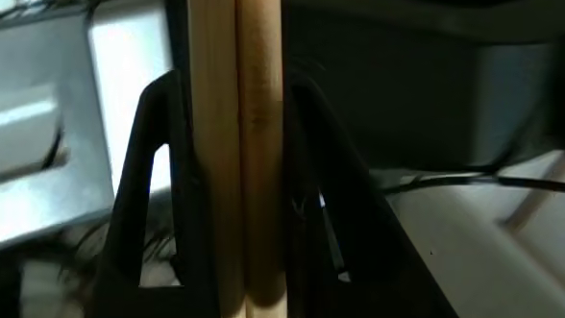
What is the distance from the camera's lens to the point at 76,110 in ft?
1.288

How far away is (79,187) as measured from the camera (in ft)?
1.359

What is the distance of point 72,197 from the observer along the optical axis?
0.414 metres

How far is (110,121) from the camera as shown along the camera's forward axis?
16.05 inches

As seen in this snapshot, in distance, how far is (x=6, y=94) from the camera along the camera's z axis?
14.41 inches

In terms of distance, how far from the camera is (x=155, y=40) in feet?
1.324

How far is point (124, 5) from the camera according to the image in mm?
387
